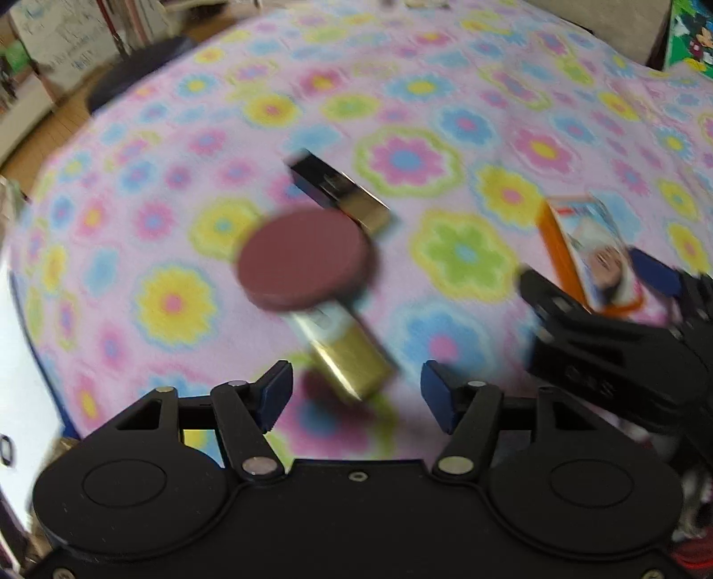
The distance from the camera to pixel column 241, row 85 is 338mm.
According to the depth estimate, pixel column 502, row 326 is 180mm from the camera.
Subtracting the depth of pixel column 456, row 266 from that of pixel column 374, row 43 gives 139mm.
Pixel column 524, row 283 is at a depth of 167mm.
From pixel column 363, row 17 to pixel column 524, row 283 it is 504mm.
